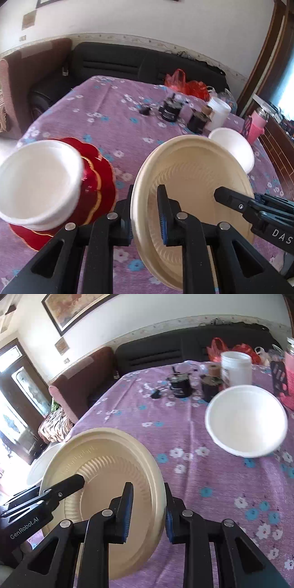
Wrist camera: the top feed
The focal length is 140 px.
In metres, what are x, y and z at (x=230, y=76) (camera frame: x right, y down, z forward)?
(1.097, -0.942, 1.418)

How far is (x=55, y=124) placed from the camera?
0.302 meters

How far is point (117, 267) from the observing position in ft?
0.467

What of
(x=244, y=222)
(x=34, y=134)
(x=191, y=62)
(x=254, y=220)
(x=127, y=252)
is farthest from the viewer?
(x=191, y=62)

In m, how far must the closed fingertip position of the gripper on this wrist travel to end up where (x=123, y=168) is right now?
0.156

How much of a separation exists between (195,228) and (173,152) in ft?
0.262

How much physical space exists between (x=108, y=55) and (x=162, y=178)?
150.5cm

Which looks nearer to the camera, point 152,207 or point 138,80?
point 152,207

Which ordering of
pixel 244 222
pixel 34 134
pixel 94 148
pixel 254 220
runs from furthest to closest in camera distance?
1. pixel 34 134
2. pixel 94 148
3. pixel 244 222
4. pixel 254 220

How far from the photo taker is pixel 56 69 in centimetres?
111.4

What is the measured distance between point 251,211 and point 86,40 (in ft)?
6.376

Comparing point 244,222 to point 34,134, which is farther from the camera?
point 34,134

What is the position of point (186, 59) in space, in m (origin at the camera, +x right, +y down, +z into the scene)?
(0.433, -0.965, 1.266)

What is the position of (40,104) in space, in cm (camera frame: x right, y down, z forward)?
(-94.7, -38.4, 93.0)

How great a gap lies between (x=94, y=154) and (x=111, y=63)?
1.348 m

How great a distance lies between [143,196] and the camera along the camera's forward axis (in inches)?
3.44

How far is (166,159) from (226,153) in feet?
0.256

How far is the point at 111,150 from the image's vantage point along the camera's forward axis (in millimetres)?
301

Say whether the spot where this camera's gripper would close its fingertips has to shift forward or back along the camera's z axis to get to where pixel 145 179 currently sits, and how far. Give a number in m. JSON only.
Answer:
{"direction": "back", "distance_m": 0.032}

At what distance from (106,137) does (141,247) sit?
28.4 cm

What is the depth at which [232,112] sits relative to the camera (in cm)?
111.1

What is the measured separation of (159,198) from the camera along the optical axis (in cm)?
9.9

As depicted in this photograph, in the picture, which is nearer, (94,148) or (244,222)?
(244,222)

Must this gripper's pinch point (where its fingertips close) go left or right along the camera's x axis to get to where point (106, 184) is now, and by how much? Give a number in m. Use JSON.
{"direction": "left", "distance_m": 0.064}

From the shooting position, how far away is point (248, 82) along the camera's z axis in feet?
3.958

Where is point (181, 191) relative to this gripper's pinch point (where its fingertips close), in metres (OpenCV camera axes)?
(0.036, 0.009, 0.014)

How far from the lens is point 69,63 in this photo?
1.153m
